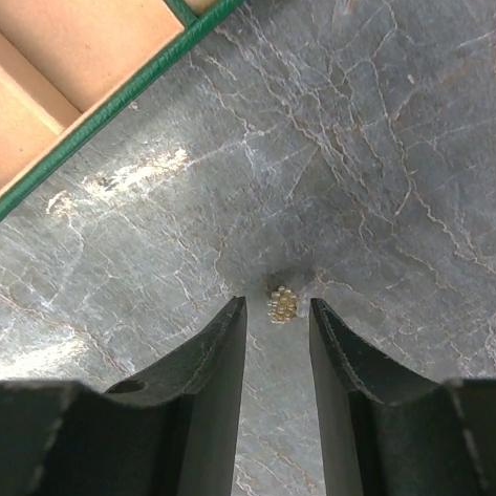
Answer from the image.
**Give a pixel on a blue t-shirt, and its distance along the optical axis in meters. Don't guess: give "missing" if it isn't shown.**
missing

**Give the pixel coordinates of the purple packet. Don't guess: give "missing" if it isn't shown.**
missing

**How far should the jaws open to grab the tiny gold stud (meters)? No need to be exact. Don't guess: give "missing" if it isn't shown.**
0.01 meters wide.

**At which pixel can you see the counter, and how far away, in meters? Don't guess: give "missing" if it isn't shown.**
441,156, 0.14 meters

